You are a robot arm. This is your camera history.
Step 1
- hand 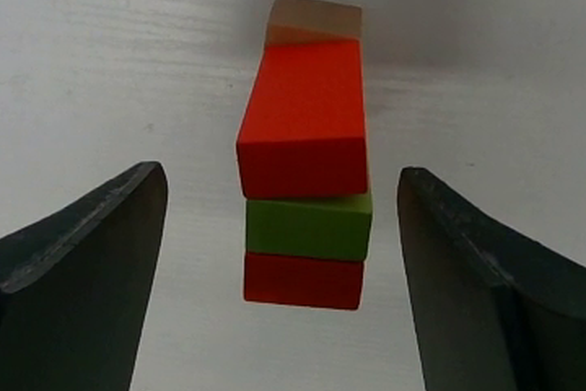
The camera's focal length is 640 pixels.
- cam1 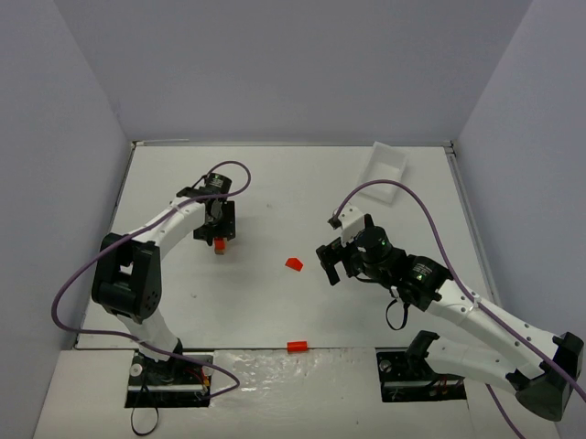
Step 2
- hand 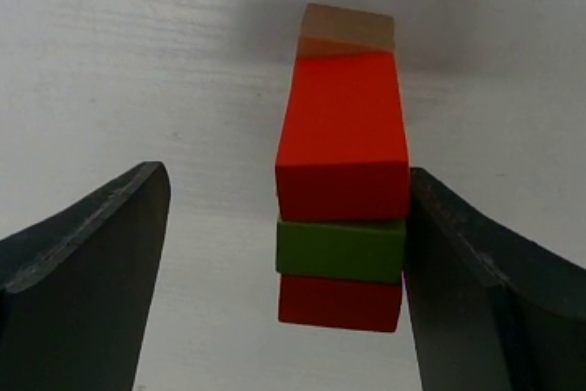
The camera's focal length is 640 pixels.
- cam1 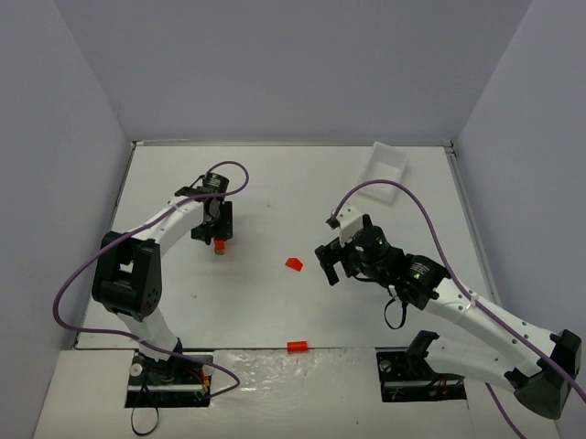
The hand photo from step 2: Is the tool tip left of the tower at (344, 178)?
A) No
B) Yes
B)
